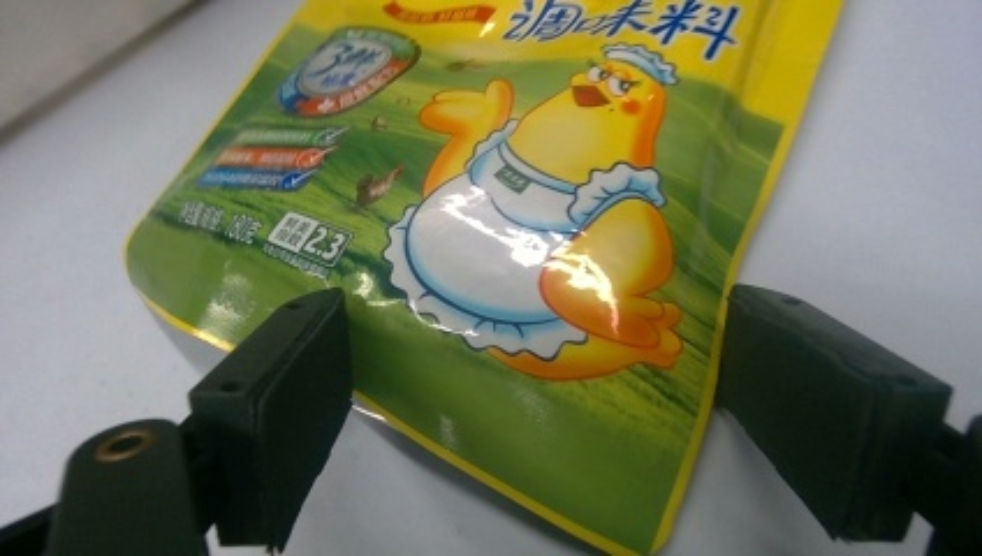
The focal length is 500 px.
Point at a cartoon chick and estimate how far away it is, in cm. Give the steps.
Location: (529, 249)
Opposite edges: (403, 216), (657, 210)
Apparent size = sqrt((657 - 403)^2 + (216 - 210)^2) = 254 px
Physical size ≈ 5.1 cm
Depth = focal length * physical size / apparent size = 500 * 5.1 / 254 = 10.0 cm
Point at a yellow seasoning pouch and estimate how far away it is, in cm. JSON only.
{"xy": [492, 163], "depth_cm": 10.6}
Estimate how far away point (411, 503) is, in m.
0.101
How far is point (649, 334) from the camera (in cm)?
9.3
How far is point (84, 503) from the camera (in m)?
0.050
